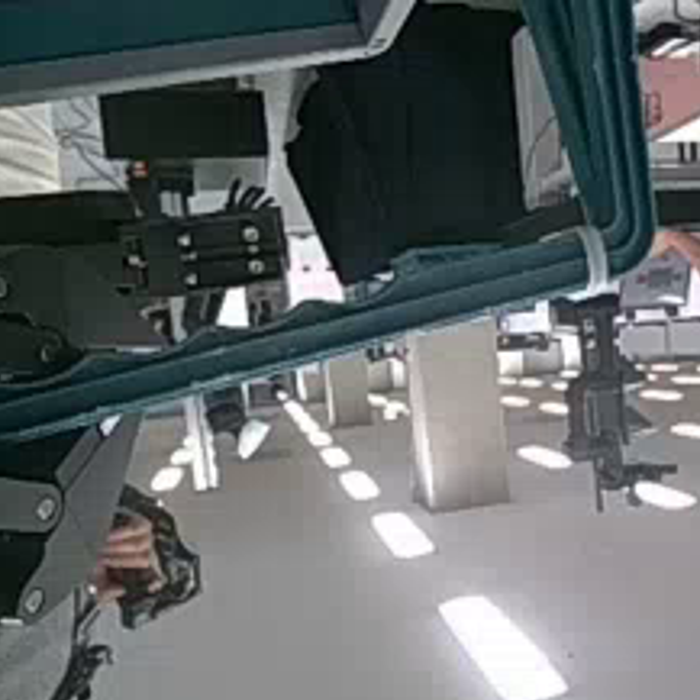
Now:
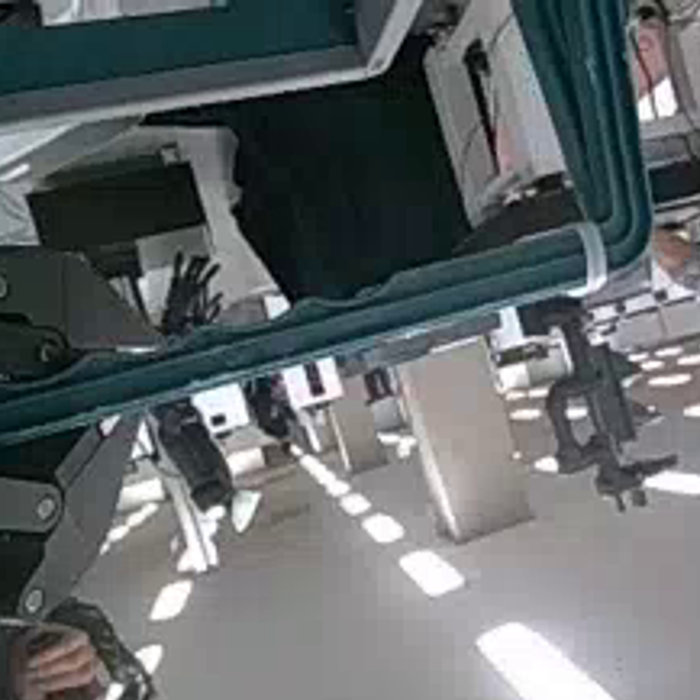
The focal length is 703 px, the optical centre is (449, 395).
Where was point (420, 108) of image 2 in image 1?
[499, 84]
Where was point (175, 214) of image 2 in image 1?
[240, 139]
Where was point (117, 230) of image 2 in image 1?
[178, 145]
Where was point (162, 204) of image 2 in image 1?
[227, 126]
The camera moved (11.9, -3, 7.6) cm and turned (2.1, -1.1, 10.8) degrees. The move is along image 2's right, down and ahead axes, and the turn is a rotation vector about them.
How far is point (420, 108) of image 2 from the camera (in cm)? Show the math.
Same point in image 1: (499, 84)
Lens distortion: small
Without the rotation = (499, 84) rotated by (-2.1, 1.1, -10.8) degrees = (456, 109)
Parallax in x = 456 - 420 = 36 px
Pixels from centre = 456 - 449 = 7 px
Depth = (focal length * move right - pixels from centre * move ahead) / parallax = (703 * 11.9 - 7 * 7.6) / 36 = (8365.7 - 53.2) / 36 = 8312.5 / 36 = 230.9 cm
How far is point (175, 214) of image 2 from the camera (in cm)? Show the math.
Same point in image 1: (240, 139)
Lens distortion: small
Without the rotation = (240, 139) rotated by (-2.1, 1.1, -10.8) degrees = (216, 211)
Parallax in x = 216 - 175 = 41 px
Pixels from centre = 216 - 449 = -233 px
Depth = (focal length * move right - pixels from centre * move ahead) / parallax = (703 * 11.9 - (-233) * 7.6) / 41 = (8365.7 - (-1770.8)) / 41 = 10136.5 / 41 = 247.2 cm
